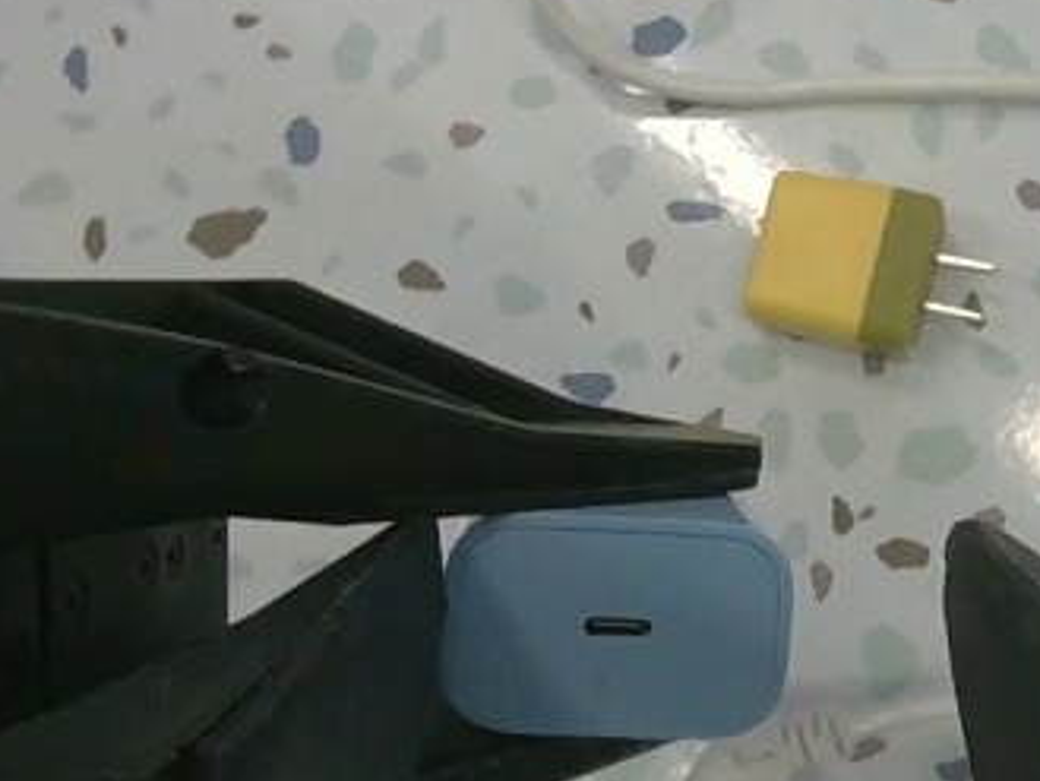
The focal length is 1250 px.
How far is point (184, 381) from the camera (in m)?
0.121
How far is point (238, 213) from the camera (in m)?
0.380
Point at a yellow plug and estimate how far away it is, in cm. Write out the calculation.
Pixel: (848, 254)
Endpoints: (856, 344), (889, 187)
Size in the image = √((889 - 856)² + (344 - 187)²) = 160 px
Actual size ≈ 4.1 cm
Depth = focal length · actual size / size in the image = 1250 · 4.1 / 160 = 32.0 cm
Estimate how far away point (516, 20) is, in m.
0.370
